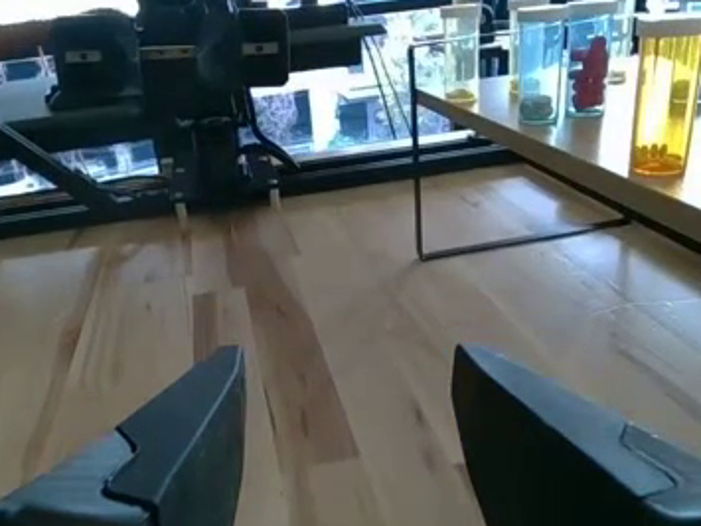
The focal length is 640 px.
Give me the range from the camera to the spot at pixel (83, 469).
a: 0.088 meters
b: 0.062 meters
b: 0.062 meters
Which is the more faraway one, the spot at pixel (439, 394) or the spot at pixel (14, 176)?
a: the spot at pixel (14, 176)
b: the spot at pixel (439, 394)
a: the spot at pixel (14, 176)
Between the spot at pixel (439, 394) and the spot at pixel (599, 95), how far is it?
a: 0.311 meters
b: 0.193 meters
b: 0.193 meters
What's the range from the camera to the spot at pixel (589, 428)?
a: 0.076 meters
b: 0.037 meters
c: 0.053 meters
a: 0.076 meters
